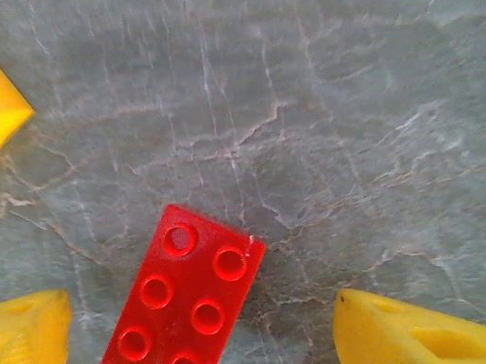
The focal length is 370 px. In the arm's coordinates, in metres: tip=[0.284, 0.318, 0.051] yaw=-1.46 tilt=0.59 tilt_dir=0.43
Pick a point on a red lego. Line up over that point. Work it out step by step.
Red lego: at (196, 275)
Spot straight below the gripper: (209, 298)
Offset right in the picture ≈ -0.004 m
Offset up in the picture ≈ 0.007 m
Picture right, in the arm's axes = (cos(yaw), sin(yaw)) = (cos(-1.46), sin(-1.46)) = (0.111, -0.994)
Picture up, in the arm's axes = (-sin(yaw), cos(yaw)) = (0.994, 0.111)
Move = offset right × picture right + offset up × picture up = -0.004 × (0.111, -0.994) + 0.007 × (0.994, 0.111) = (0.007, 0.005) m
New position = tip + move = (0.284, 0.318) + (0.007, 0.005) = (0.291, 0.323) m
Distance to move = √(0.007² + 0.005²) = 0.009 m
Lined up already (within 0.02 m)? 0.009 < 0.02, so yes
